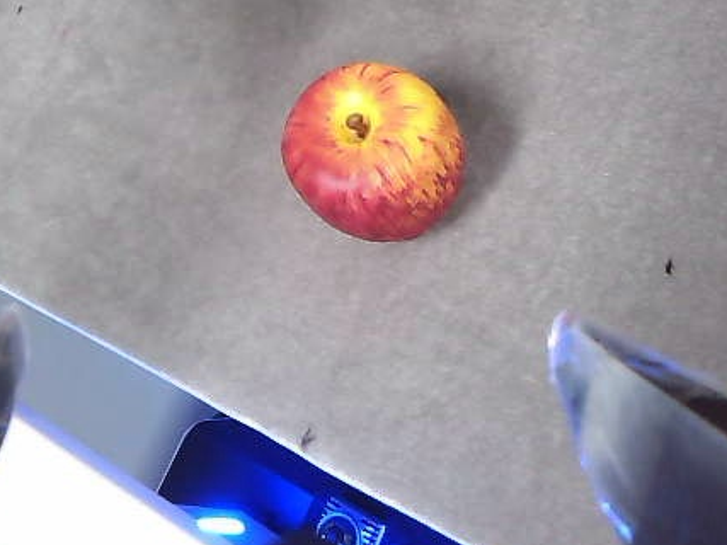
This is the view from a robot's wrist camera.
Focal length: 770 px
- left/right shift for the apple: right 1.2 inches
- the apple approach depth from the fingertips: 6.4 inches
